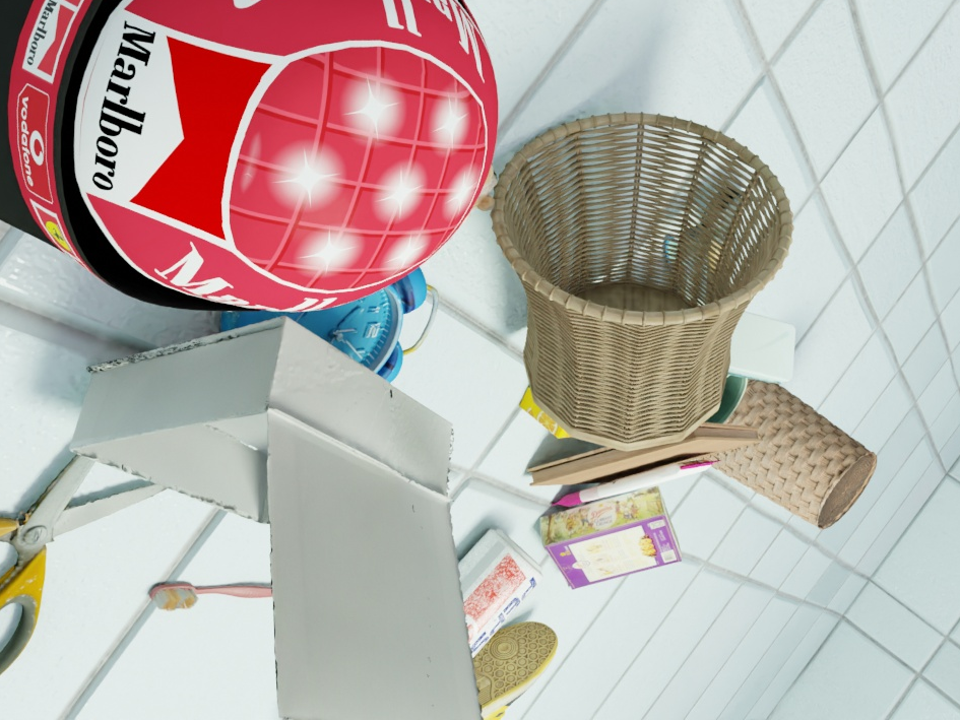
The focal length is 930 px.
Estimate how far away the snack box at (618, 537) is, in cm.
111.9
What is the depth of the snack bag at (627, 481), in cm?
105.0
